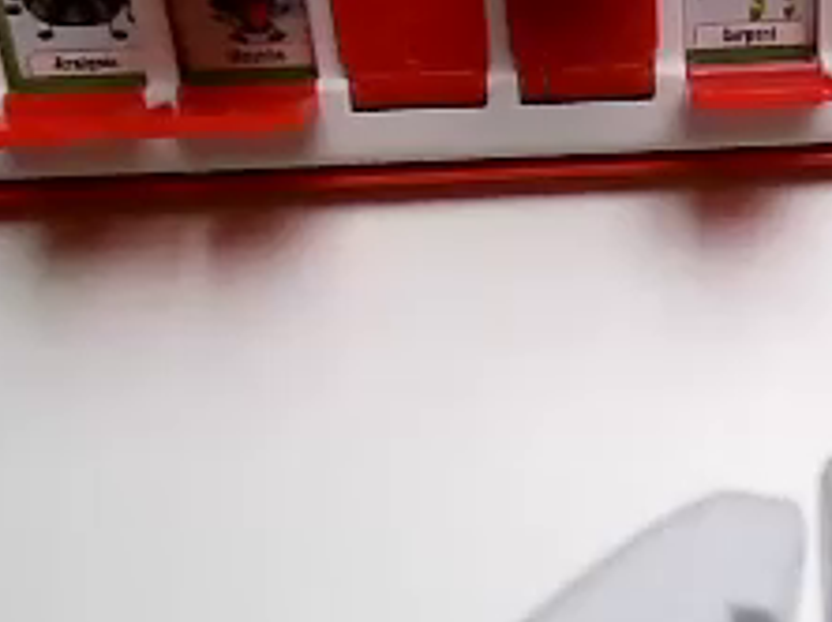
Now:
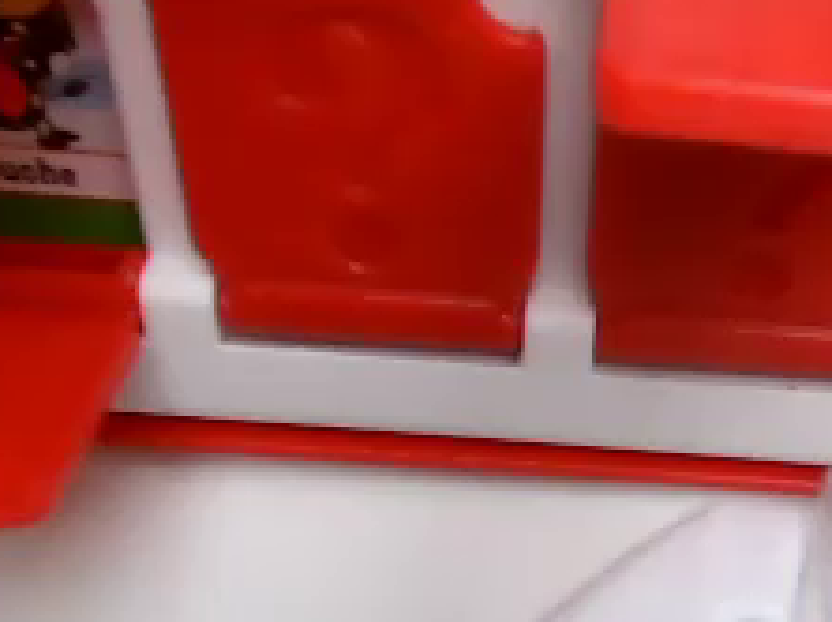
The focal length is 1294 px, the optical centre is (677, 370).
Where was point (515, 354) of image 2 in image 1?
[485, 100]
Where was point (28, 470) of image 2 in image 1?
[285, 118]
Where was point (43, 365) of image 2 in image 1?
[281, 109]
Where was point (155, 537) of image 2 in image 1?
[323, 245]
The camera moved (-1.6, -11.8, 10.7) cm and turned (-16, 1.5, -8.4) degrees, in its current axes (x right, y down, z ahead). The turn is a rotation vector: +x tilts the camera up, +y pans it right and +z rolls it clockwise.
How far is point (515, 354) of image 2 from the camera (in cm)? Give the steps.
Same point in image 1: (485, 100)
Lens distortion: small
Without the rotation = (485, 100) rotated by (16, -1.5, 8.4) degrees = (502, -345)
Parallax in y = -345 - 354 = -699 px
Pixels from centre = -345 - 370 = -715 px
Depth = (focal length · move down - pixels from centre · move ahead) / parallax = (1294 · (-11.8) - (-715) · 10.7) / (-699) = (-15269.2 - (-7650.5)) / (-699) = -7618.7 / (-699) = 10.9 cm
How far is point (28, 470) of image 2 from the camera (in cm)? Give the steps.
Same point in image 1: (285, 118)
Lens distortion: small
Without the rotation = (285, 118) rotated by (16, -1.5, 8.4) degrees = (277, -360)
Parallax in y = -360 - 470 = -830 px
Pixels from centre = -360 - 370 = -730 px
Depth = (focal length · move down - pixels from centre · move ahead) / parallax = (1294 · (-11.8) - (-730) · 10.7) / (-830) = (-15269.2 - (-7811)) / (-830) = -7458.2 / (-830) = 9.0 cm
